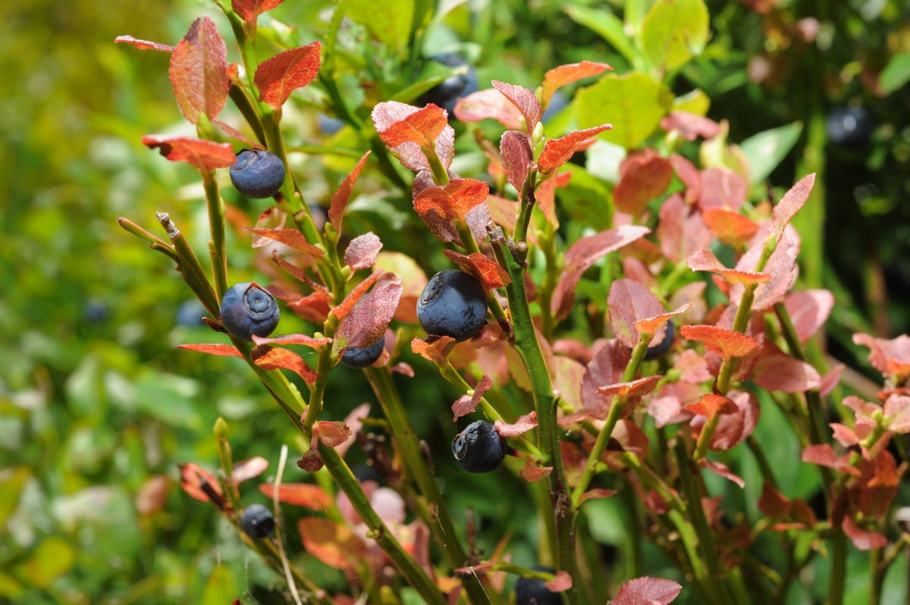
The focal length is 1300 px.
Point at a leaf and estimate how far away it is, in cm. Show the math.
Pixel: (200, 71)
Edges: (197, 121), (202, 17)
Size in pixels = √((202 − 197)² + (121 − 17)²) = 104 px
Physical size ≈ 1.2 cm
Depth = focal length × physical size ÷ size in pixels = 1300 × 1.2 ÷ 104 = 15.0 cm
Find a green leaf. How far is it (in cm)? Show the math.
Pixel: (623, 106)
Edges: (575, 110), (672, 104)
Size in pixels = √((672 − 575)² + (110 − 104)²) = 97 px
Physical size ≈ 1.6 cm
Depth = focal length × physical size ÷ size in pixels = 1300 × 1.6 ÷ 97 = 21.4 cm
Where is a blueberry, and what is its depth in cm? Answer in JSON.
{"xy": [452, 305], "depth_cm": 14.7}
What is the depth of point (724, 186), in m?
0.205
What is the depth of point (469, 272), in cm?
15.0
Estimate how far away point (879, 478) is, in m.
0.177
